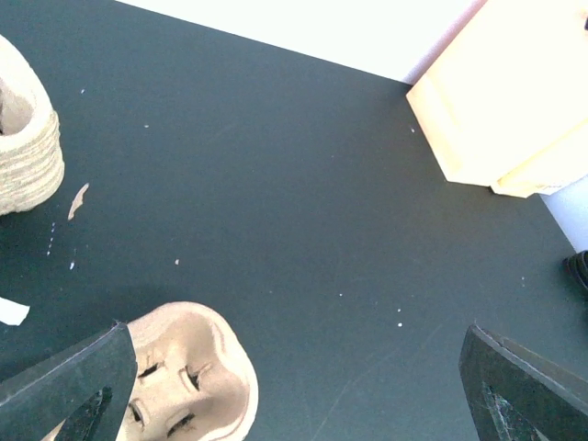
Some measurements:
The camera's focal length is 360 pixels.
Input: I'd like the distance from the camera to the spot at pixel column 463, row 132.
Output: 59.8 cm
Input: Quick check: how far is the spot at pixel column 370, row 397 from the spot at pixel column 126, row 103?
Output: 40.4 cm
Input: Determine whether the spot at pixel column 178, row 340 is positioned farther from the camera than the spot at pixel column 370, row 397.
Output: No
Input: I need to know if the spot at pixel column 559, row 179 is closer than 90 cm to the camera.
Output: Yes
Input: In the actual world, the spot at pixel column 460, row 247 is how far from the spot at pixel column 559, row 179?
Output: 33.7 cm
